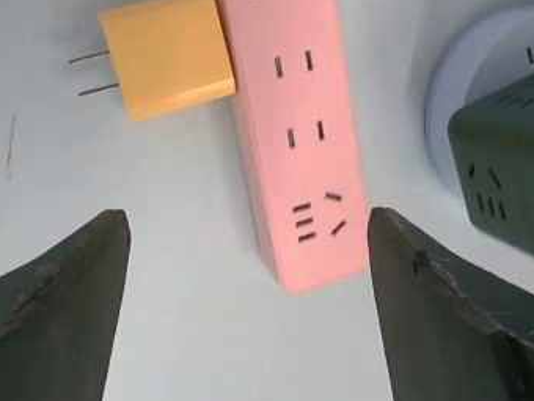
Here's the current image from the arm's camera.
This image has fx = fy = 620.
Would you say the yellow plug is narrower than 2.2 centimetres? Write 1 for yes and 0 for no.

0

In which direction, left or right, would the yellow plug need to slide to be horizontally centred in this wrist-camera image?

Right.

